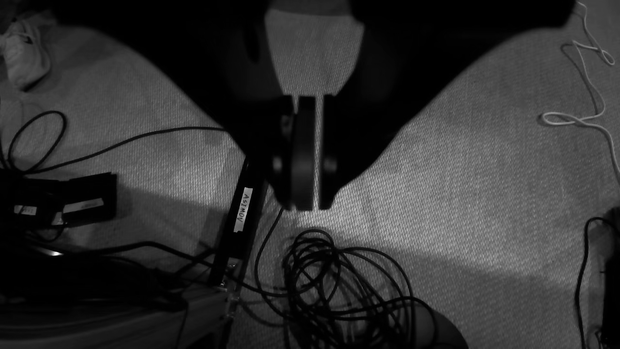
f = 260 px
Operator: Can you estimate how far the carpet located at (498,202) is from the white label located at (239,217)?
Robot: Approx. 721 mm
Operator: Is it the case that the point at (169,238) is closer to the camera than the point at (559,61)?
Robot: Yes
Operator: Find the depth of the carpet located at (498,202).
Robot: Approx. 747 mm
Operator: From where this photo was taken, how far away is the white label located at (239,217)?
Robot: Approx. 658 mm
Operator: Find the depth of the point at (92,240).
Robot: Approx. 702 mm
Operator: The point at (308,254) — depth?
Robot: Approx. 684 mm
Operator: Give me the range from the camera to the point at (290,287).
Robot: Approx. 655 mm
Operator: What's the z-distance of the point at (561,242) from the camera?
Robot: Approx. 720 mm
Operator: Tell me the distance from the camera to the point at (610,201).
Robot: Approx. 760 mm
